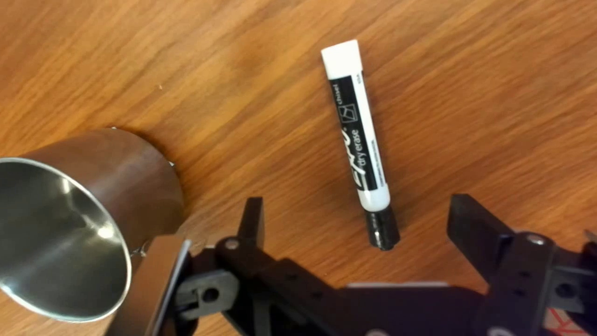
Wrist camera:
Tell me the distance between the camera and the marker. (Unit: cm)
=> It's roughly 17.8 cm from the lens.
The length of the marker is what? (Unit: cm)
=> 12.5 cm.
Hey, how wide's the marker? (Unit: cm)
=> Roughly 1.7 cm.
